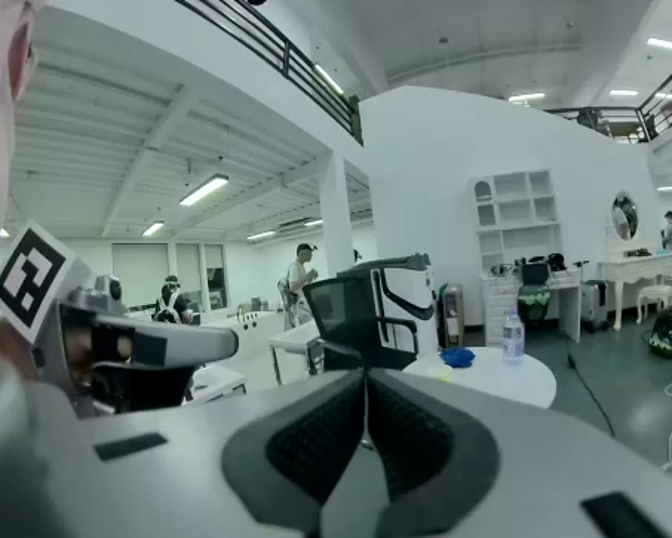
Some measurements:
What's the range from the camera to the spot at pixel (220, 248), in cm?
659.6 centimetres
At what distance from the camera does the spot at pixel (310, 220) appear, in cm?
539.0 centimetres
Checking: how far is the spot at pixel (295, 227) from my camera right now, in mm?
5819 millimetres
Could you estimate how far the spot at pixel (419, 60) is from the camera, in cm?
404.7 centimetres
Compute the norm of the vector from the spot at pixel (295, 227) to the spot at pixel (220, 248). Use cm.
266.7 centimetres
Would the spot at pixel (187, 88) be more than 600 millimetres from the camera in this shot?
yes
